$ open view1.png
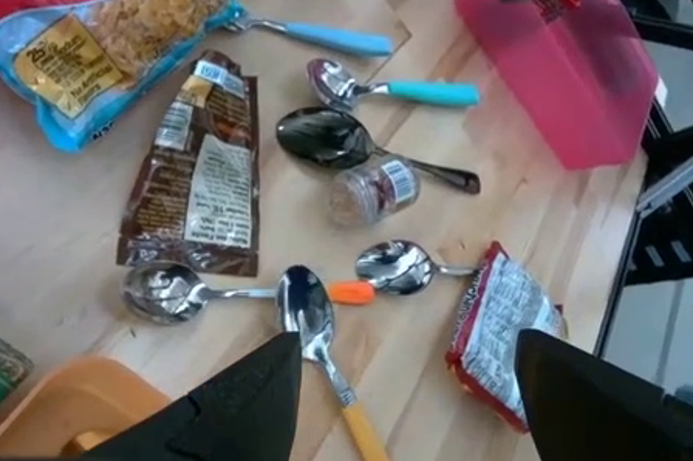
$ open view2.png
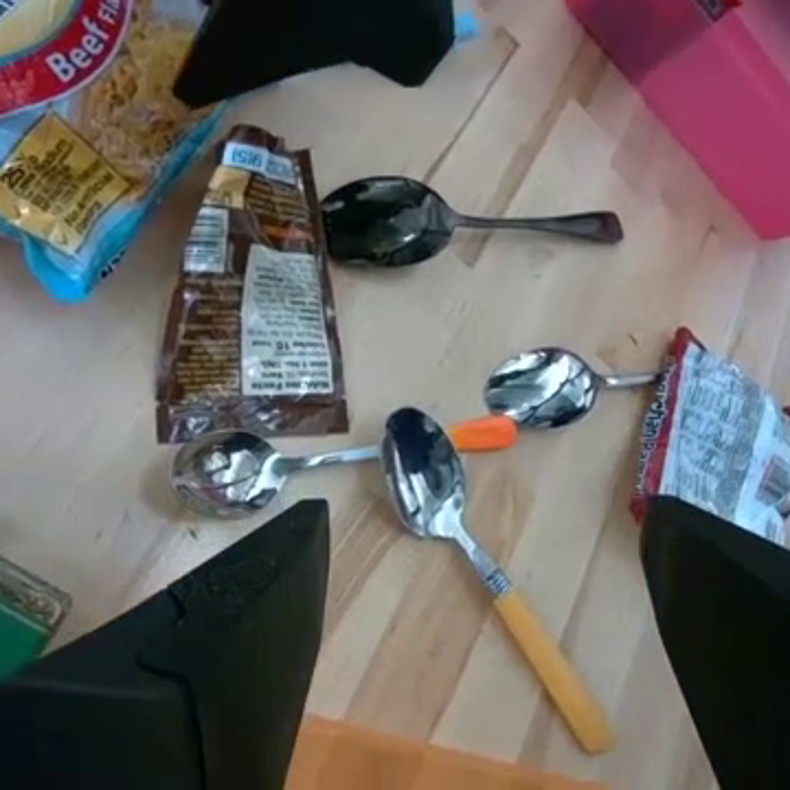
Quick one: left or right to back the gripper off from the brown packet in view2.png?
right
